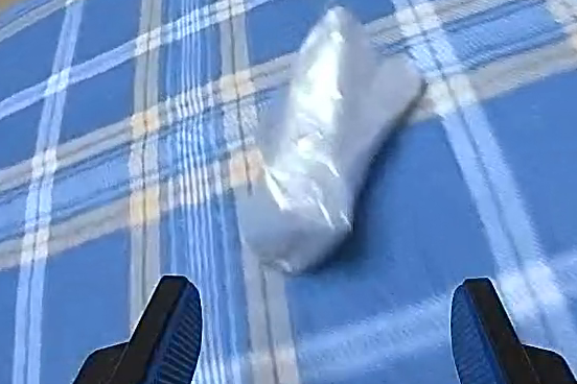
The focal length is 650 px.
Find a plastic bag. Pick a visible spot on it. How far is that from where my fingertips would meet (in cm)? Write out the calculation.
Where the fingertips would meet: pixel (337, 304), depth ~ 12.9 cm
Plastic bag: pixel (348, 97), depth ~ 17.0 cm
Forward = object depth - fingertip depth = 17.0 - 12.9 = 4.1 cm
Right of the fingertips ~ 0.3 cm
Down from the fingertips ~ -4.4 cm
Straight-line distance = sqrt(forward**2 + right**2 + down**2) = sqrt(4.1**2 + 0.3**2 + (-4.4)**2) = 6.0 cm
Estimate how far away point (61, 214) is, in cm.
21.5
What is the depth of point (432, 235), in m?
0.17
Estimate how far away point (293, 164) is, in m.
0.15
